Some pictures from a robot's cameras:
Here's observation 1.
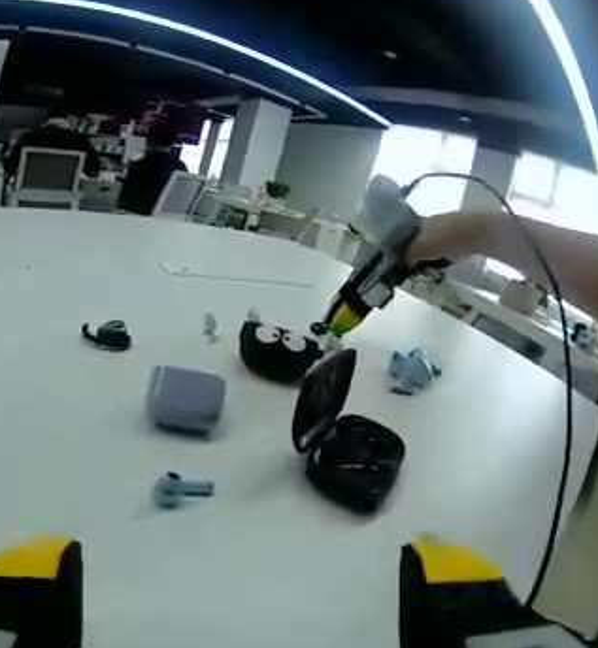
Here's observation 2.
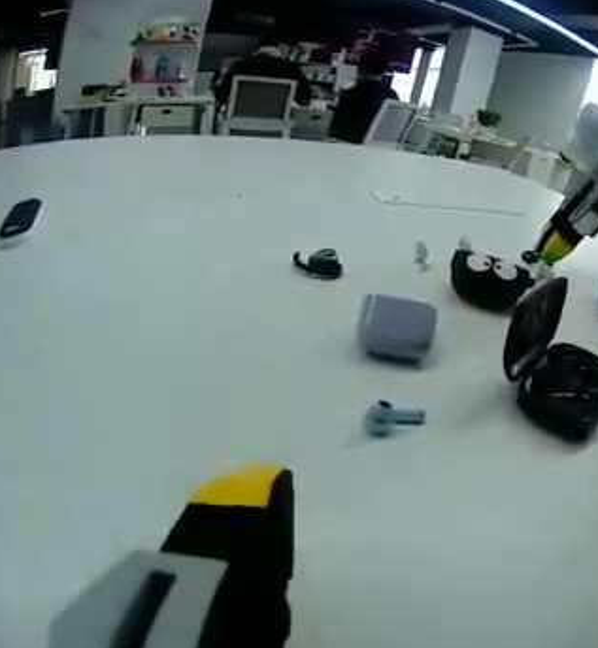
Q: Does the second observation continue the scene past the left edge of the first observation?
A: Yes.
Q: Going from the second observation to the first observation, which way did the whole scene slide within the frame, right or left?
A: Left.
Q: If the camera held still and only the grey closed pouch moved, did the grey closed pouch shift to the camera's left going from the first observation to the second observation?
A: No.
